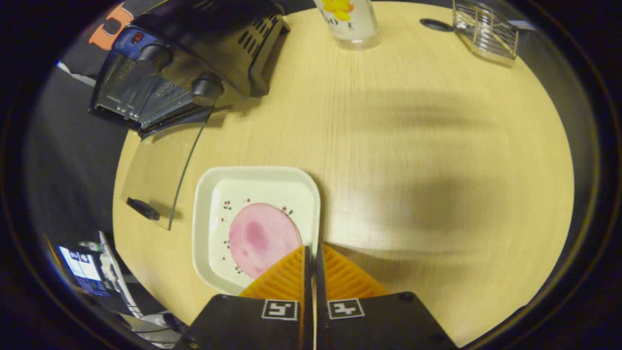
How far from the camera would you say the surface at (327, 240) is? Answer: The camera is 15.0cm from the surface at (327, 240).
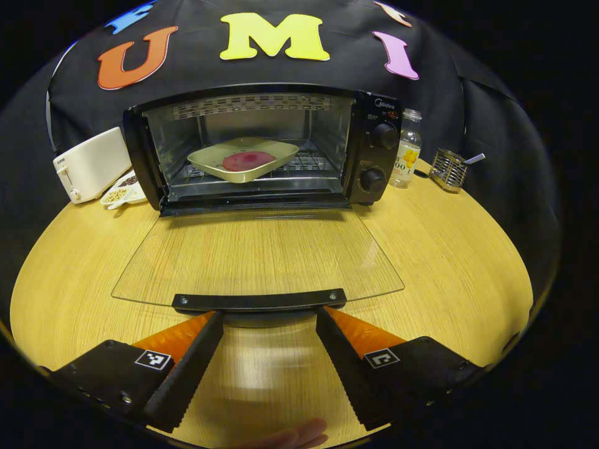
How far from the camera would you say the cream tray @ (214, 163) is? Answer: The camera is 25.8cm from the cream tray @ (214, 163).
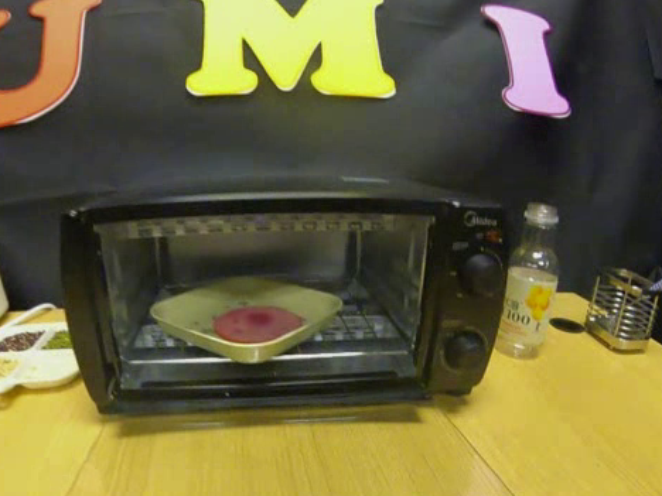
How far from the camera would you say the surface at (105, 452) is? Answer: The camera is 26.2cm from the surface at (105, 452).
